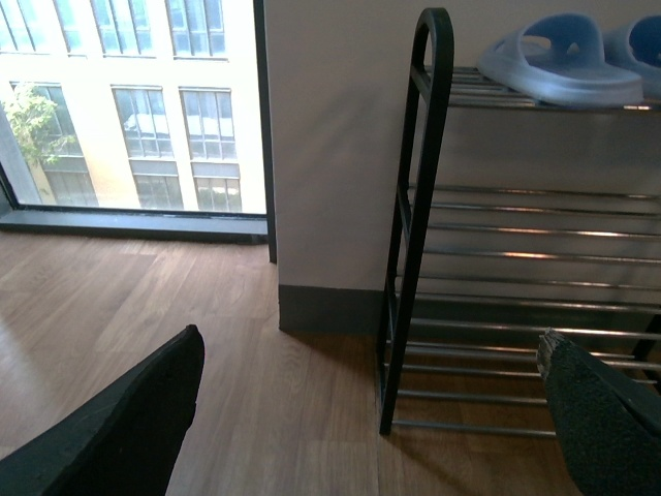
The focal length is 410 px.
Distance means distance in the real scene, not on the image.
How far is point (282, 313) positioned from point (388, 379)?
312 millimetres

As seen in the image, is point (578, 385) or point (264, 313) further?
point (264, 313)

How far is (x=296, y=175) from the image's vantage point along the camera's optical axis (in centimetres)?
64.1

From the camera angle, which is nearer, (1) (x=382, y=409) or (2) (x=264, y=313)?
(1) (x=382, y=409)

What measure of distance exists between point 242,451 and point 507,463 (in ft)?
1.294

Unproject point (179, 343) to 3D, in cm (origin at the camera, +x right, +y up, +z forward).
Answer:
(-3.2, -1.9, 8.8)

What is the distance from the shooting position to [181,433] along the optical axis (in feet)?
0.292

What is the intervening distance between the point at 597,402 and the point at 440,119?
0.333 m

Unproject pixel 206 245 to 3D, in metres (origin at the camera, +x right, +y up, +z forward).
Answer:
(-0.341, 0.022, 1.133)

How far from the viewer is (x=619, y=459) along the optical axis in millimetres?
73

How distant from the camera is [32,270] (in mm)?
1029

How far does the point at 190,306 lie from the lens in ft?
2.974

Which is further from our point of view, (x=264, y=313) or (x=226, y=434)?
(x=264, y=313)

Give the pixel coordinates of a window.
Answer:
[123, 103]

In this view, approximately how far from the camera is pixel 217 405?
0.677 m

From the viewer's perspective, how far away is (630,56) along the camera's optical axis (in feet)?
1.287

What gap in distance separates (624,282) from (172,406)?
2.619ft

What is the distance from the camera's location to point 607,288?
0.694 metres
